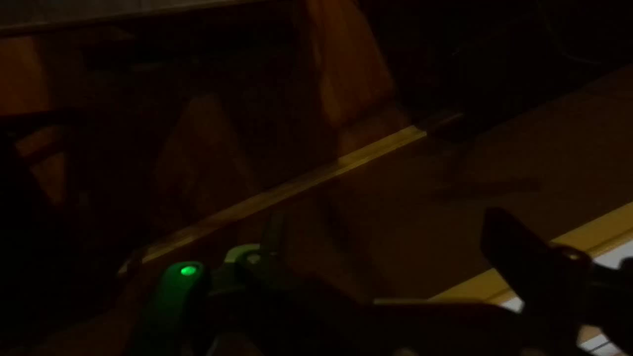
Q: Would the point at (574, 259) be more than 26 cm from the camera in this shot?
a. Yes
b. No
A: b
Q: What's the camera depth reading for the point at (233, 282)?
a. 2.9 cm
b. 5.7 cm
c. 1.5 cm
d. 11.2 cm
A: d
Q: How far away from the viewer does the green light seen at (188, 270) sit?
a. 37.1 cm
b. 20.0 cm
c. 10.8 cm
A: c
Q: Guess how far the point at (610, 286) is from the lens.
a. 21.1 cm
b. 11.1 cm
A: b
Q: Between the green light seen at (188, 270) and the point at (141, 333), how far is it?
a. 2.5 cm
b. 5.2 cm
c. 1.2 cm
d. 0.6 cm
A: a
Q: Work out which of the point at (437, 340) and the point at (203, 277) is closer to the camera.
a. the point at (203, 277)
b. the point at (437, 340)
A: b
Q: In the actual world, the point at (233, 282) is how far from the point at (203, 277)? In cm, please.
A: 1.0 cm
